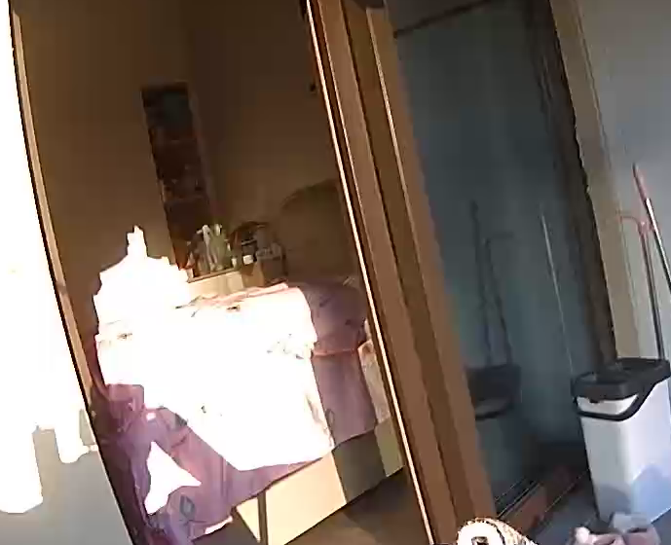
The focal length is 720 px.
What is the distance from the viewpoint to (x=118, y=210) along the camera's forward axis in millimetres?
3949

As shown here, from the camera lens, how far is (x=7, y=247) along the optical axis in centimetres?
83.9

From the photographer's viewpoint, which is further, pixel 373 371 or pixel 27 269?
pixel 373 371

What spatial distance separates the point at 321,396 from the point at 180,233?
2.465 metres

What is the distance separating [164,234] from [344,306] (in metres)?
2.344

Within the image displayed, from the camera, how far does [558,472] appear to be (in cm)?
180.9

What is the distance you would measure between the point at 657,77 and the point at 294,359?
4.272 feet

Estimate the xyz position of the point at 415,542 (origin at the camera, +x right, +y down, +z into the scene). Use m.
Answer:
(0.197, 0.702, 1.795)

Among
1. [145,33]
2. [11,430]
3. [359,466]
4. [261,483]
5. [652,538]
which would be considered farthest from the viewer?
[145,33]

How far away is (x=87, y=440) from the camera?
880mm

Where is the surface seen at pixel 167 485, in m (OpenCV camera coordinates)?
(-0.409, 0.481, 1.631)

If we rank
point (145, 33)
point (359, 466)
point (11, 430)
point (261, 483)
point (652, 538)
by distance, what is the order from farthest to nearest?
point (145, 33)
point (359, 466)
point (261, 483)
point (652, 538)
point (11, 430)

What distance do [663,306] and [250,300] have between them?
1104mm

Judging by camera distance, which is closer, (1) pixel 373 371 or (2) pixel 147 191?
(1) pixel 373 371

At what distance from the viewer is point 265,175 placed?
13.416ft

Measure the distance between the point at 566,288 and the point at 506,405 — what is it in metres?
0.420

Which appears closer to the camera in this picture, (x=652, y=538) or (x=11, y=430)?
(x=11, y=430)

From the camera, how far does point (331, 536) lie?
1.970 m

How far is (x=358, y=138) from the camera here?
151.5cm

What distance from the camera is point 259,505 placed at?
188.3 centimetres

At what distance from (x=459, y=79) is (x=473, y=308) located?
0.743 m

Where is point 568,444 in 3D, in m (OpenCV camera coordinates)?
(0.672, 0.495, 1.989)

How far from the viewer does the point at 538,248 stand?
2.105 meters
